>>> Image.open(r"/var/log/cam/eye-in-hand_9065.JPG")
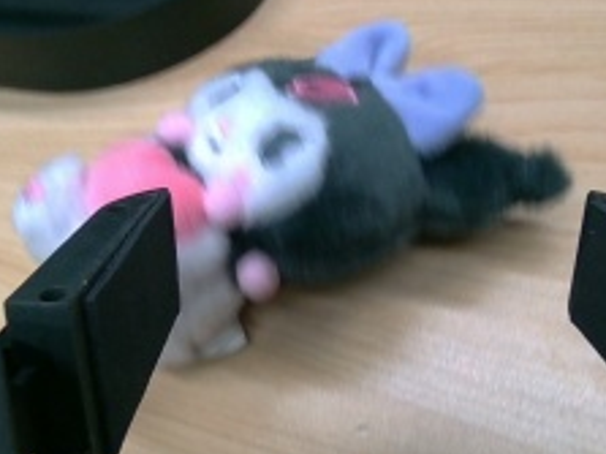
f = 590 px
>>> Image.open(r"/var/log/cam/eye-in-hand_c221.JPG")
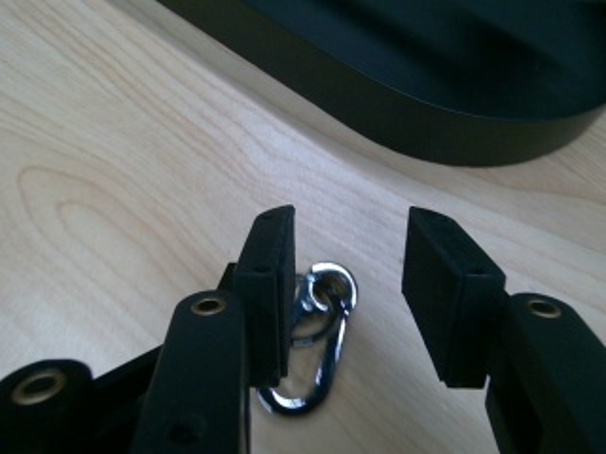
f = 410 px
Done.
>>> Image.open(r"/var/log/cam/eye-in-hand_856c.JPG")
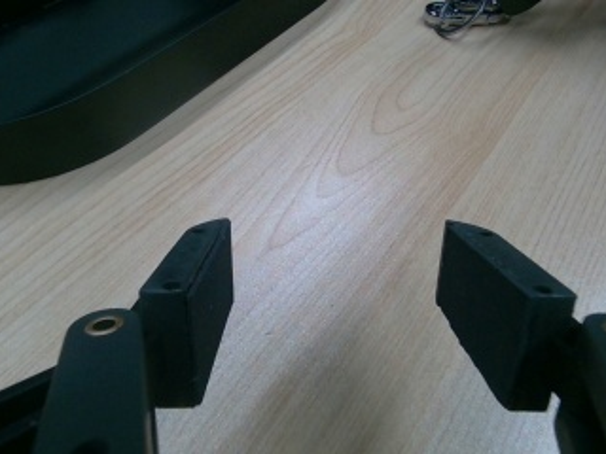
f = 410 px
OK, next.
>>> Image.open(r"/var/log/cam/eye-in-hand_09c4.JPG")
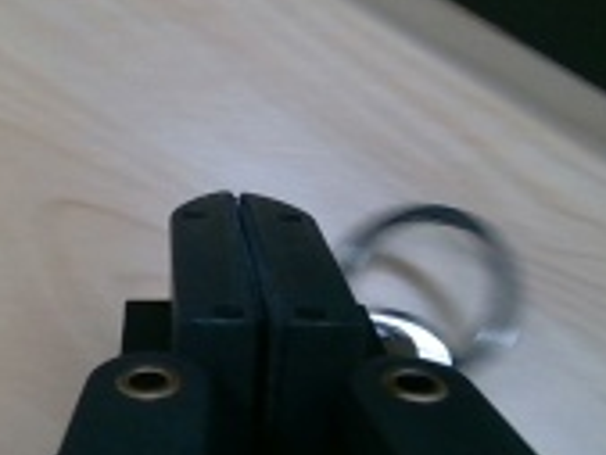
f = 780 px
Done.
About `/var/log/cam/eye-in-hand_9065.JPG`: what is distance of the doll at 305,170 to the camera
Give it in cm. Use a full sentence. The range from the camera to the doll at 305,170 is 13.4 centimetres.
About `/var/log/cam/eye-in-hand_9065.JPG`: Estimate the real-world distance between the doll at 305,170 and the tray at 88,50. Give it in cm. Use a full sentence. The distance of the doll at 305,170 from the tray at 88,50 is about 14.3 centimetres.
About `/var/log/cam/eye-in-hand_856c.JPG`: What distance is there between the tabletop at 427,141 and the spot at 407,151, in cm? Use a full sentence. Between the tabletop at 427,141 and the spot at 407,151, the distance is 1.2 centimetres.
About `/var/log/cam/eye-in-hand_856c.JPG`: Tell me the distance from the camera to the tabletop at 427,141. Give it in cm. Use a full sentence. Seen from the camera, the tabletop at 427,141 lies at a depth of 18.4 centimetres.
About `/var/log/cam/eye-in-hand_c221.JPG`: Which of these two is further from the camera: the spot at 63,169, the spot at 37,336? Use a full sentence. Measured from the camera, the farther of the spot at 63,169 and the spot at 37,336 is the spot at 63,169.
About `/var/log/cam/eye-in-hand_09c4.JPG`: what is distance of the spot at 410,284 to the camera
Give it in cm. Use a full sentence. From the lens, the spot at 410,284 is about 13.8 centimetres away.
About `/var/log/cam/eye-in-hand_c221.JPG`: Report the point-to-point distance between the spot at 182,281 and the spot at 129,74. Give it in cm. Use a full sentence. The spot at 182,281 and the spot at 129,74 are 9.3 centimetres apart.
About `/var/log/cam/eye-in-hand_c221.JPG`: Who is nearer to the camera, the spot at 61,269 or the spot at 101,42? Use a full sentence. Of the two, the spot at 61,269 and the spot at 101,42, the one nearest the camera is the spot at 61,269.
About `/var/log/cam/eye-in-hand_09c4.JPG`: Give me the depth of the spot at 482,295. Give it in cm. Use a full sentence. The estimated depth of the spot at 482,295 from the camera is 13.8 centimetres.
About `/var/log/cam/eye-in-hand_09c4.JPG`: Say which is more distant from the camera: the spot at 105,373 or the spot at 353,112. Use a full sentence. Given the spot at 105,373 and the spot at 353,112, the farther one from the lens is the spot at 353,112.
